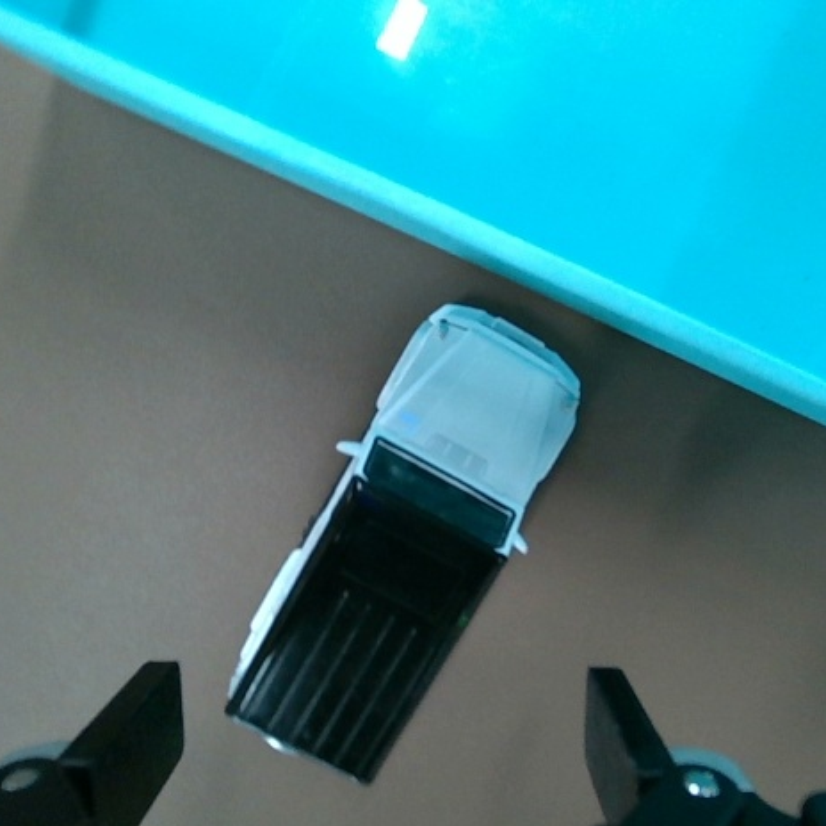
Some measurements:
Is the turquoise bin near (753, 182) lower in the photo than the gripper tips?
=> No.
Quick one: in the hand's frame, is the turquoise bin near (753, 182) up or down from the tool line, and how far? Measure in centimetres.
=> Up by 12.7 cm.
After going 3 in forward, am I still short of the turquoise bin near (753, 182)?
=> No.
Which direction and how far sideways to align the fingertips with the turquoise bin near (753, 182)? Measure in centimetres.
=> Right by 10.5 cm.
